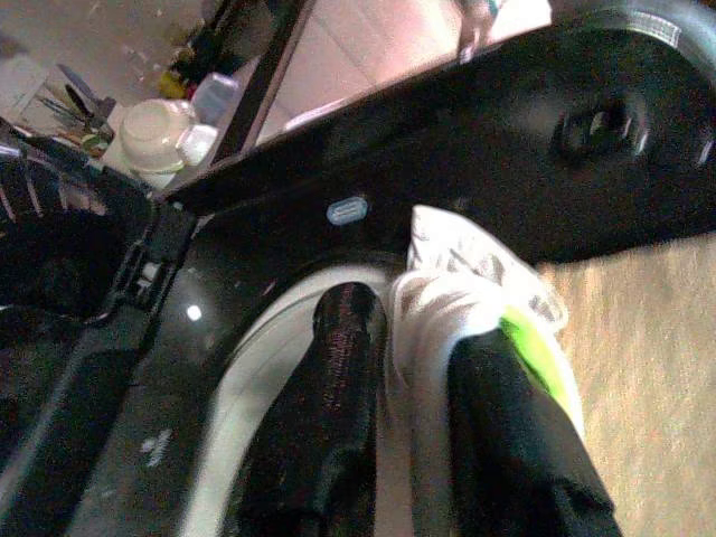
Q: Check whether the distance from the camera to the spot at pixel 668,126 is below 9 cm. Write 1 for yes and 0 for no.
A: 0
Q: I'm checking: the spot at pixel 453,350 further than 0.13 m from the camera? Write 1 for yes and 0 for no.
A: 0
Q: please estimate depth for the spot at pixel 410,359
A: The camera is 8.4 cm from the spot at pixel 410,359.
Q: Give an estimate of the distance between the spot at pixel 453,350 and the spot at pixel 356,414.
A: 2.1 cm
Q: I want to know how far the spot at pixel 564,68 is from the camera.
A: Roughly 22.9 cm from the viewpoint.
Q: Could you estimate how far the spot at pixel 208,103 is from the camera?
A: 85.3 cm from the camera.
